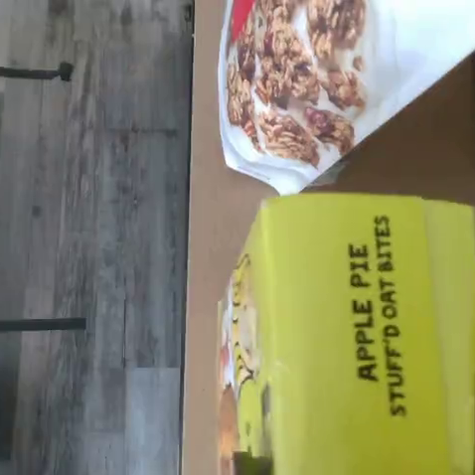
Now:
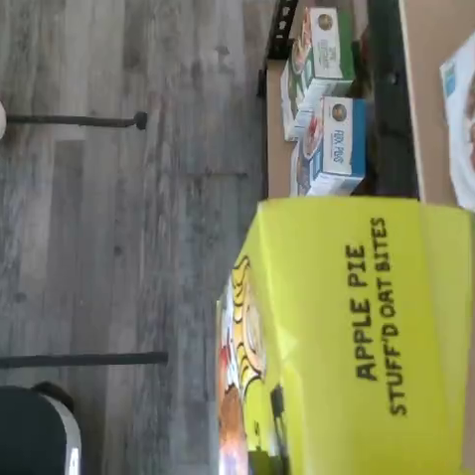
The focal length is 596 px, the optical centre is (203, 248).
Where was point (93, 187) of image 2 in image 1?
[12, 143]
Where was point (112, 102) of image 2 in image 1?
[36, 52]
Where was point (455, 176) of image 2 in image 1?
[219, 131]
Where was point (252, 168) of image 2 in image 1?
[182, 124]
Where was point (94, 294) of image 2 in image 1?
[11, 257]
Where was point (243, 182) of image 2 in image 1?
[172, 139]
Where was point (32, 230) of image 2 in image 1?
out of view
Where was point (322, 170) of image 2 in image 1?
hidden
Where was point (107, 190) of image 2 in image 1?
[27, 146]
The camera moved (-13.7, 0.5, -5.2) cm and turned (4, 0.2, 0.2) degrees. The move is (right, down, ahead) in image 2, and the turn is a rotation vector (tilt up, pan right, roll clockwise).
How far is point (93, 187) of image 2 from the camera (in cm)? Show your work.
Same point in image 1: (12, 143)
Lens distortion: small
Corrected for the turn = (12, 143) rotated by (-4, -0.2, -0.2) degrees = (11, 186)
Parallax in x = 11 − 93 = -82 px
Pixels from centre = 11 − 203 = -192 px
Depth = (focal length × move right − pixels from centre × move ahead) ÷ parallax = (596 × (-13.7) − (-192) × (-5.2)) ÷ (-82) = (-8165.2 − 998.4) ÷ (-82) = -9163.6 ÷ (-82) = 111.8 cm
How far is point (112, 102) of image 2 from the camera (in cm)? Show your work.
Same point in image 1: (36, 52)
Lens distortion: small
Corrected for the turn = (36, 52) rotated by (-4, -0.2, -0.2) degrees = (37, 98)
Parallax in x = 37 − 112 = -75 px
Pixels from centre = 37 − 203 = -166 px
Depth = (focal length × move right − pixels from centre × move ahead) ÷ parallax = (596 × (-13.7) − (-166) × (-5.2)) ÷ (-75) = (-8165.2 − 863.2) ÷ (-75) = -9028.4 ÷ (-75) = 120.4 cm
